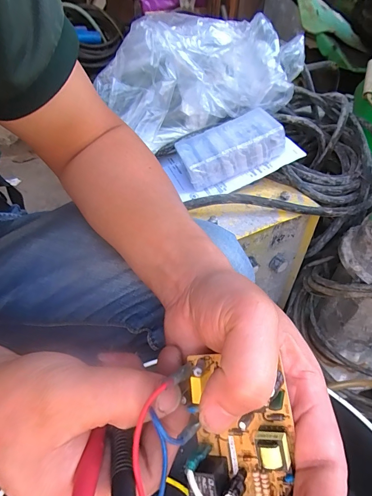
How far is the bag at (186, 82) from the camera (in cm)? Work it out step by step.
Opposite edges: (105, 102), (303, 36)
True size ≈ 32.9 cm
Size in pixels = sqrt((303 - 105)^2 + (102 - 36)^2) = 209 px
Focal length ≈ 320 px
Distance = focal length * true size / size in pixels = 320 * 32.9 / 209 = 50.4 cm
